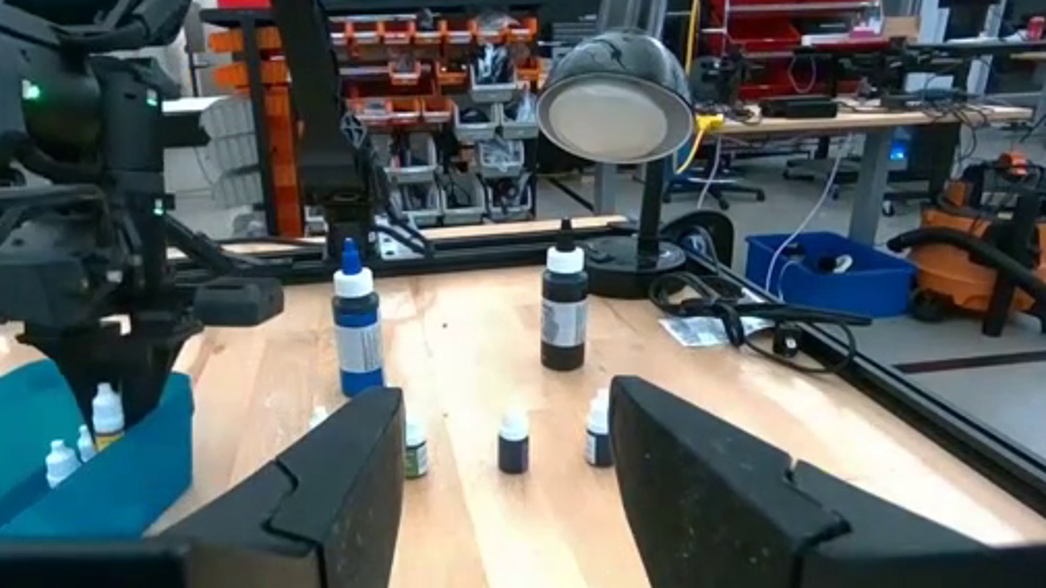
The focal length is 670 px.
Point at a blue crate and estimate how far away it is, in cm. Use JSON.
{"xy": [846, 268], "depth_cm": 239.4}
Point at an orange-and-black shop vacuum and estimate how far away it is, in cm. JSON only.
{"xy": [1001, 222], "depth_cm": 221.6}
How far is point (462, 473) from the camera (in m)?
0.419
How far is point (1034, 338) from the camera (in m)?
2.224
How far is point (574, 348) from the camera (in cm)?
53.3
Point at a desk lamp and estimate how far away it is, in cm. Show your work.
Position in the image: (620, 98)
Edge pixels: (565, 148), (692, 120)
Span in pixels = √((692 − 565)² + (148 − 120)²) = 130 px
Physical span ≈ 10.8 cm
Distance = focal length × physical span / span in pixels = 670 × 10.8 / 130 = 55.7 cm
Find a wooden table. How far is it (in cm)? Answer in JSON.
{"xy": [502, 512], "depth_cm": 38.2}
